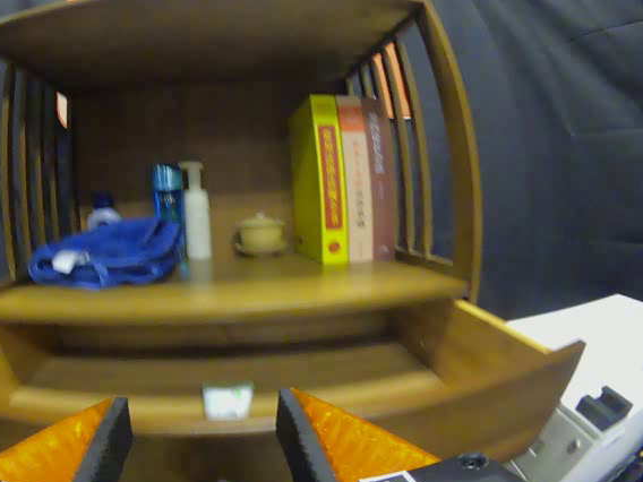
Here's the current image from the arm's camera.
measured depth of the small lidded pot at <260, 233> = 0.631 metres.
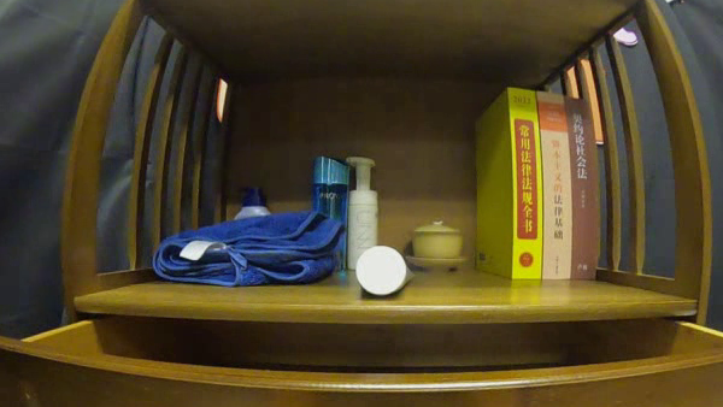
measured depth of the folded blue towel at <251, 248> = 0.412 metres.
